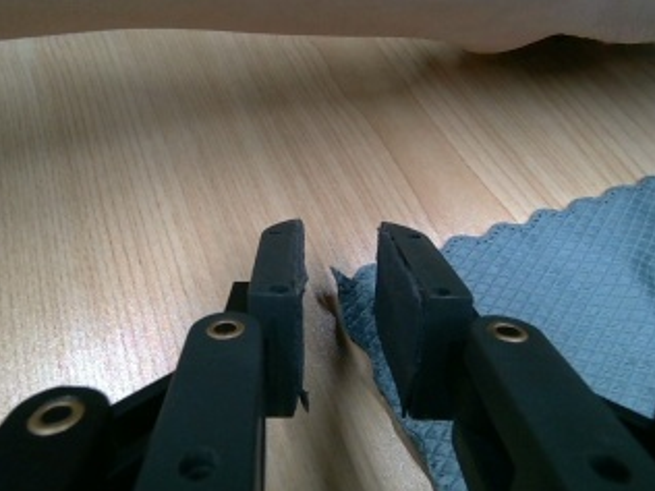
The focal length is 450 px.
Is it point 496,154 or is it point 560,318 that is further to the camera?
point 496,154

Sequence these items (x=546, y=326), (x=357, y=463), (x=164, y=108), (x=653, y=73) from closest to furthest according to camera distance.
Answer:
1. (x=357, y=463)
2. (x=546, y=326)
3. (x=164, y=108)
4. (x=653, y=73)

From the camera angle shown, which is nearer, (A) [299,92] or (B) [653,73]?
(A) [299,92]

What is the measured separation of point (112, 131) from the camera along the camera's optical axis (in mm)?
134

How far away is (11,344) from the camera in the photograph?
100 millimetres

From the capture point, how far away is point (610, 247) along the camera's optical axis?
0.424 ft

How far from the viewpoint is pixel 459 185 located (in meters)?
0.14

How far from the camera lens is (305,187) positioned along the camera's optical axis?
130mm

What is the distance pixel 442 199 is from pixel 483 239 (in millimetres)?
16

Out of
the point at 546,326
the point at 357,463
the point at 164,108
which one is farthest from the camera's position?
the point at 164,108

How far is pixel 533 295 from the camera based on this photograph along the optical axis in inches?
4.69

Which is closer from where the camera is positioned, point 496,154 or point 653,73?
point 496,154

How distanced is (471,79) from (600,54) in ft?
0.18

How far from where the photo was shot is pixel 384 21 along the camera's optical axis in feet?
0.43

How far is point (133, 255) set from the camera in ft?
0.37

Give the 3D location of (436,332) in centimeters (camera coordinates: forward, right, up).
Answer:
(7.4, 1.8, -1.4)

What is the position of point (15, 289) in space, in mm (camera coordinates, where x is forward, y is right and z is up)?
(107, -77, -11)

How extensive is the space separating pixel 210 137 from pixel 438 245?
2.95 inches

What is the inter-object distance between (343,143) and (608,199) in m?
0.08

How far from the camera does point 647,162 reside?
14.8 centimetres

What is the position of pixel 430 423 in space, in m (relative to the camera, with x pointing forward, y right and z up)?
(0.098, 0.022, -0.039)

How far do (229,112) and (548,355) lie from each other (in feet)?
0.38

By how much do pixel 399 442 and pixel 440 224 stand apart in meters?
0.06
